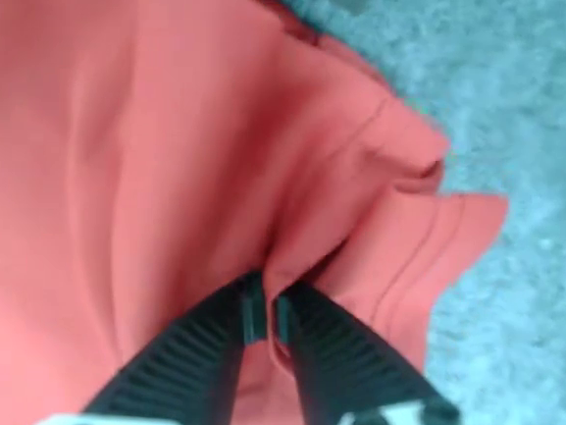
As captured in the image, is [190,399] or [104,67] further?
[104,67]

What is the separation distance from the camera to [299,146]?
11.0 centimetres

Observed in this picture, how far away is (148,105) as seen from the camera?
10.8 cm

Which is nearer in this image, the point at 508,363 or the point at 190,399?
the point at 190,399

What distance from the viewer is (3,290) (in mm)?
128

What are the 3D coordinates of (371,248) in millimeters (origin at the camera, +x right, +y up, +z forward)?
(23, -9, 114)

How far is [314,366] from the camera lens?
0.095 m

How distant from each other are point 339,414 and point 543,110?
0.291ft

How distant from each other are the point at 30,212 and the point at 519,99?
130 mm

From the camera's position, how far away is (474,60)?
108mm

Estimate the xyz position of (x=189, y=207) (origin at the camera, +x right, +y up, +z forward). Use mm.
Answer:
(-24, 1, 117)

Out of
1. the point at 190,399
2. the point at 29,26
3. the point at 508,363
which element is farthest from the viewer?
the point at 508,363

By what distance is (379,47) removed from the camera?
0.354 feet

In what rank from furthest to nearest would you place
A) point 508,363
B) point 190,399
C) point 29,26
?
1. point 508,363
2. point 29,26
3. point 190,399

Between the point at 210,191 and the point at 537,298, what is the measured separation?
99mm

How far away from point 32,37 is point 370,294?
10.6 cm

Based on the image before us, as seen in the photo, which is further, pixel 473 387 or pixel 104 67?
pixel 473 387

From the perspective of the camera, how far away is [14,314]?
0.130 m

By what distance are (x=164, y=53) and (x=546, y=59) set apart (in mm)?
92

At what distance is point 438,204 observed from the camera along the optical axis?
0.358 ft

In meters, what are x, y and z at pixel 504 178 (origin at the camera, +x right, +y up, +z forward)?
(0.059, 0.009, 0.117)

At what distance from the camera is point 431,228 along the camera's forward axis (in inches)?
4.38
